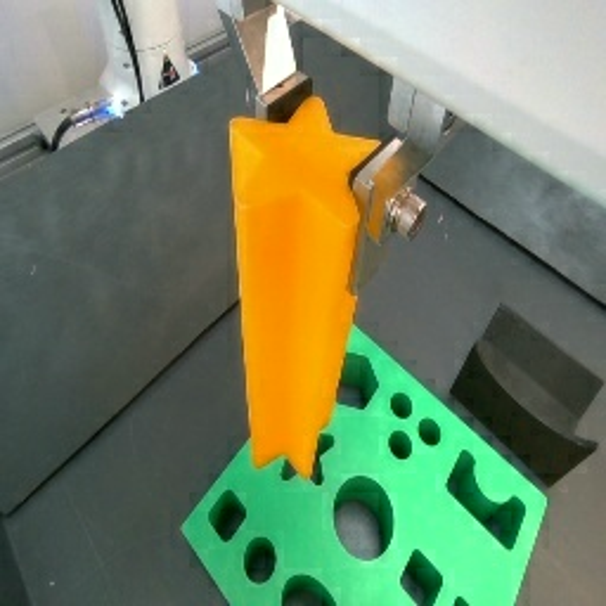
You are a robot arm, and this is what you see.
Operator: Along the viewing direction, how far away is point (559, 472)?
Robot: Depth: 36.4 cm.
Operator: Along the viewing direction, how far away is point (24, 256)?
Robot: Depth: 34.6 cm.
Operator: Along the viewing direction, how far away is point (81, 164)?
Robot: Depth: 37.7 cm.
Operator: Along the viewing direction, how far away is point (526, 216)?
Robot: Depth: 57.2 cm.
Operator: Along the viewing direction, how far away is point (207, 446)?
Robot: Depth: 39.6 cm.
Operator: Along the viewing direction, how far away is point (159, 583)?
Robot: Depth: 33.3 cm.
